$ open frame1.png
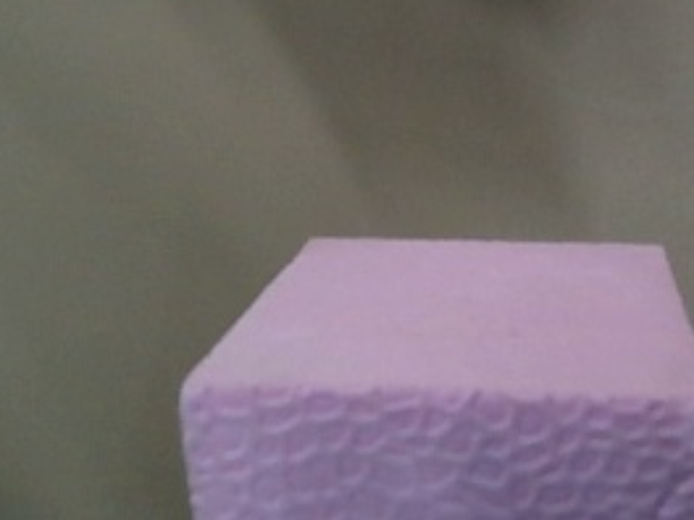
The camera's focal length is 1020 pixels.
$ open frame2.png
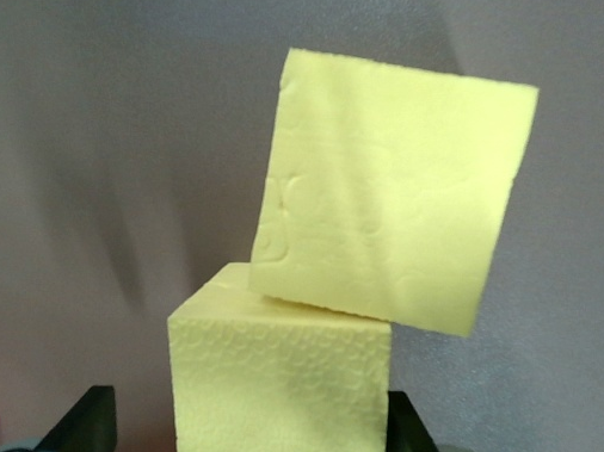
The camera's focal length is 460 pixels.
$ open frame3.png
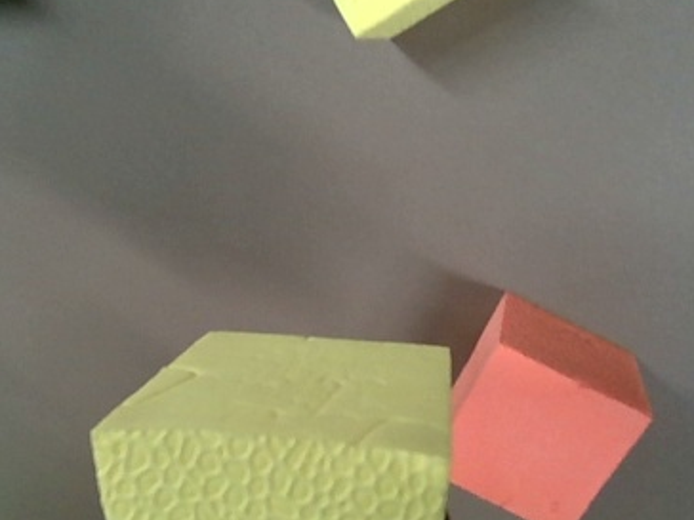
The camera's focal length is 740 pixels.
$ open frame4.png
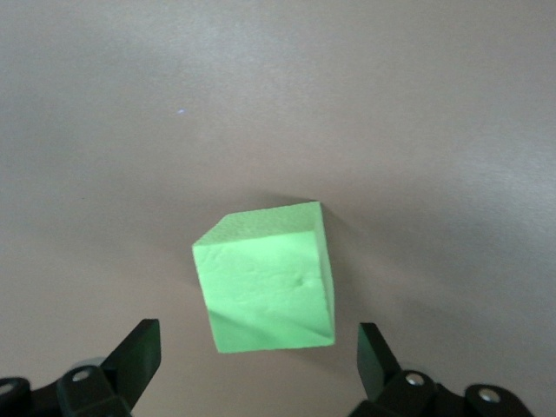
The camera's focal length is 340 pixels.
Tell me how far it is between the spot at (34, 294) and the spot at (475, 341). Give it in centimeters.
About 31.7 centimetres
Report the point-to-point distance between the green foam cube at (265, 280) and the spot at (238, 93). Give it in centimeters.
About 11.2 centimetres
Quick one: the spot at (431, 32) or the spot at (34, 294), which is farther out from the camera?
The spot at (34, 294)
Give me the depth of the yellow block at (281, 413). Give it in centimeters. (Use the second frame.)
About 12.4 centimetres
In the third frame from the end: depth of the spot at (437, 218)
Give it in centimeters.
About 11.5 centimetres
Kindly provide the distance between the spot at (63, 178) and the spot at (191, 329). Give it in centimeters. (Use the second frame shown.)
About 10.7 centimetres
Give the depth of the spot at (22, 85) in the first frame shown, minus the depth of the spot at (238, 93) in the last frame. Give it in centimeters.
14.2 centimetres
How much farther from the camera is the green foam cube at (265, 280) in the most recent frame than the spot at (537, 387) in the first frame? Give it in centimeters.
5.0 centimetres
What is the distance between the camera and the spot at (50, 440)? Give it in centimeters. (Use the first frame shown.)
About 39.8 centimetres
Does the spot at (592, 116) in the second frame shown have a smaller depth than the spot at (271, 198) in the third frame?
Yep
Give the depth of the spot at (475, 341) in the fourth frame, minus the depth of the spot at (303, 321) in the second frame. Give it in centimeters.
9.4 centimetres
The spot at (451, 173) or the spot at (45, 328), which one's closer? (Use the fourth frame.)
The spot at (451, 173)
